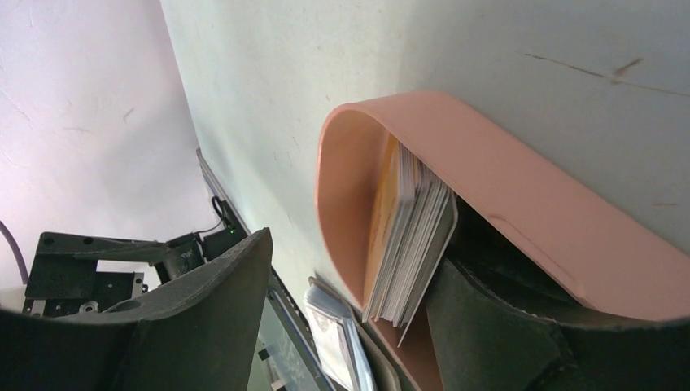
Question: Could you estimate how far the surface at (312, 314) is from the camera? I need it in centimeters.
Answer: 33.8 centimeters.

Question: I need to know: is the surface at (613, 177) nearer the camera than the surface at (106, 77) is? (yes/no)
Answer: Yes.

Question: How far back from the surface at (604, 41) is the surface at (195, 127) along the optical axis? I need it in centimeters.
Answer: 66.6 centimeters.

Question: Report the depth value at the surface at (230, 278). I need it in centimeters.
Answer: 9.5 centimeters.

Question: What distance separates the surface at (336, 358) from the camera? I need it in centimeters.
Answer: 33.4 centimeters.

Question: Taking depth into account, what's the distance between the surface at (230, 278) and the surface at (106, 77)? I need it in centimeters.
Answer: 77.6 centimeters.

